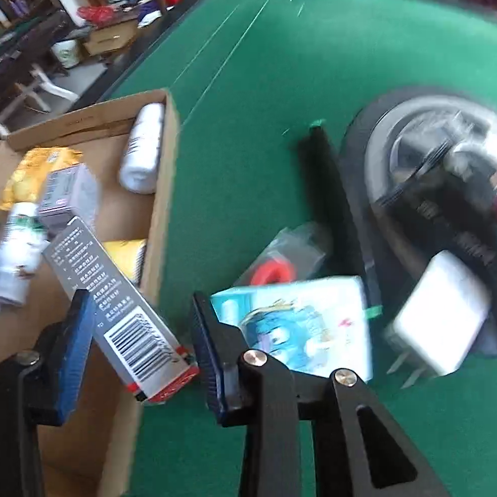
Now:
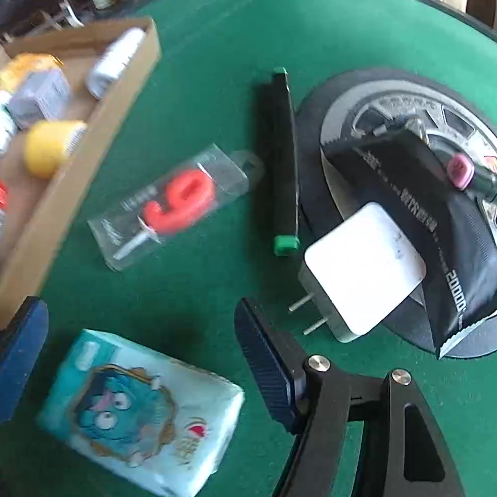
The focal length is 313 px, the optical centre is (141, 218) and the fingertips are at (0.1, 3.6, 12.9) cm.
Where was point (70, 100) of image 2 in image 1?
[101, 197]
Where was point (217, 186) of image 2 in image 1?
[298, 274]
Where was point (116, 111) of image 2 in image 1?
[163, 206]
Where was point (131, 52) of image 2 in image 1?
[157, 133]
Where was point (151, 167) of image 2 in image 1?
[215, 261]
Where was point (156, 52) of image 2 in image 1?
[176, 125]
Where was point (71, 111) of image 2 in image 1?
[106, 209]
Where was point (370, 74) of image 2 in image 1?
[390, 99]
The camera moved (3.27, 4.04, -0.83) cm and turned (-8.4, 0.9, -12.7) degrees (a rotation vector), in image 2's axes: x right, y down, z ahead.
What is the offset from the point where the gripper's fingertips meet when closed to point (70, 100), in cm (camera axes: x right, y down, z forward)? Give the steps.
Same point in image 1: (101, 197)
Lens distortion: too large to triangulate
Depth by eye: about 25.0 cm
Right of the camera: about -6.1 cm
Down from the camera: about -10.1 cm
From the fingertips = (right, down, depth) - fingertips = (-6.1, -10.1, 25.0) - (0.1, 3.6, 12.9) = (-6.2, -13.7, 12.1) cm
Would closing now pinch that exact spot? no
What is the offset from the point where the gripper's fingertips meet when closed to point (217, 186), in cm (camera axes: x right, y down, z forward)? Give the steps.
Same point in image 1: (298, 274)
Lens distortion: too large to triangulate
Depth by eye: about 15.8 cm
Right of the camera: about 4.0 cm
Down from the camera: about -1.6 cm
From the fingertips = (right, down, depth) - fingertips = (4.0, -1.6, 15.8) - (0.1, 3.6, 12.9) = (3.9, -5.2, 2.9) cm
Would closing now pinch that exact spot? no
